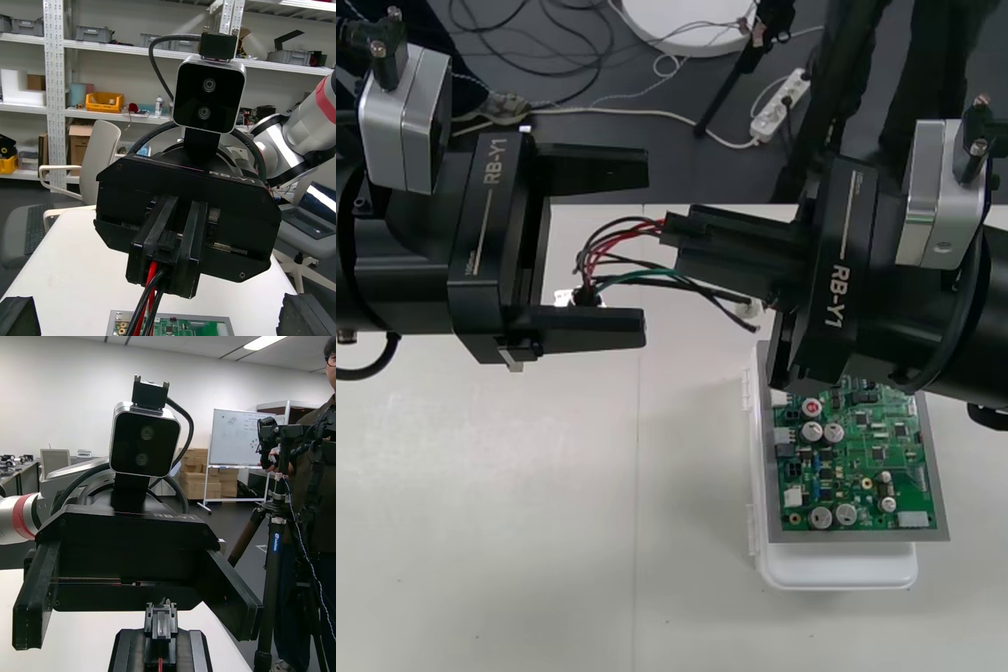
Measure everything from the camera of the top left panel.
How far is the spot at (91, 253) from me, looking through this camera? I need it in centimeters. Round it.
Depth: 79 centimeters.
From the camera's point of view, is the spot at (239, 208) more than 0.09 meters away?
Yes
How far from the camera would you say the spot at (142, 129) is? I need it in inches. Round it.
Approximately 113 inches.
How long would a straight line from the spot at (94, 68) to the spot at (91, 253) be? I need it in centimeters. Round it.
Best guess: 251 centimeters.
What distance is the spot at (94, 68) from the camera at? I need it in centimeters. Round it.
Depth: 288 centimeters.
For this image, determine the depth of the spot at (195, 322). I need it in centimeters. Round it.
The spot at (195, 322) sits about 42 centimeters away.
